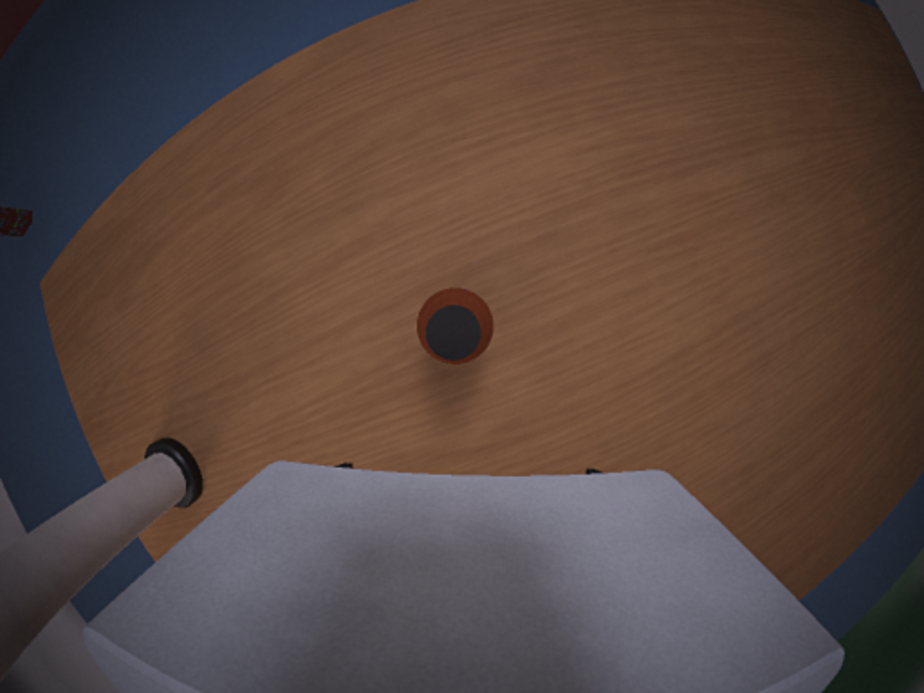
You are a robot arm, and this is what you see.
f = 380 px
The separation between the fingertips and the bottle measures eighty-eight millimetres.
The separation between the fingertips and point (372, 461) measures two hundred forty-three millimetres.
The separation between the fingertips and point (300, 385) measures two hundred sixty-one millimetres.
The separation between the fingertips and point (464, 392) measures two hundred five millimetres.
